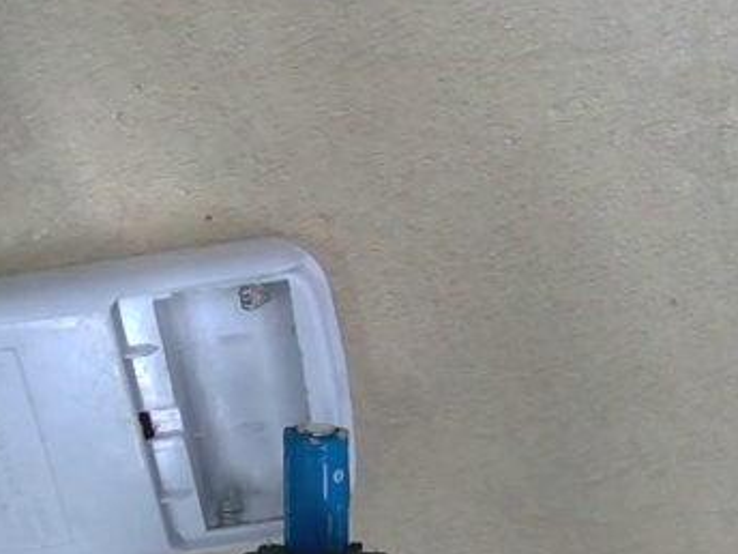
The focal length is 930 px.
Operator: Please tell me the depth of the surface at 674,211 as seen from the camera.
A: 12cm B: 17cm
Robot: B: 17cm
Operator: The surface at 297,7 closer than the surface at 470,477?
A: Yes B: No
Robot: A: Yes
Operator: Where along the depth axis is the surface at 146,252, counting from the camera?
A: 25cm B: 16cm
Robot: B: 16cm
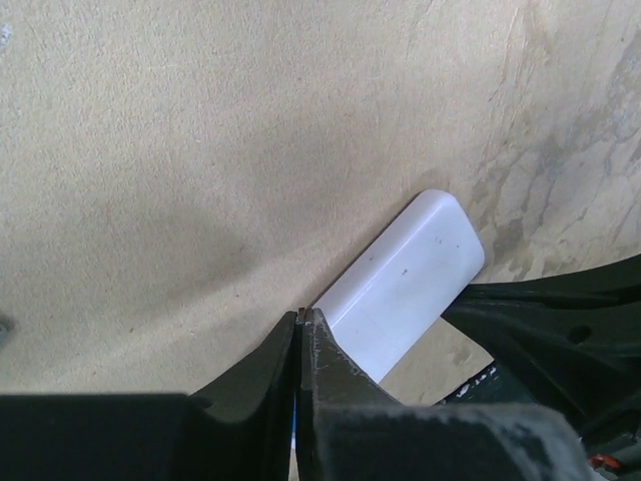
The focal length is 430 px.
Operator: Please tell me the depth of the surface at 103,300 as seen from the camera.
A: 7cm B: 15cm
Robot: B: 15cm
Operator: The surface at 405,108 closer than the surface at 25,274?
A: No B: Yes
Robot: A: No
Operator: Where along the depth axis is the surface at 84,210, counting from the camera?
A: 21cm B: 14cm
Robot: B: 14cm
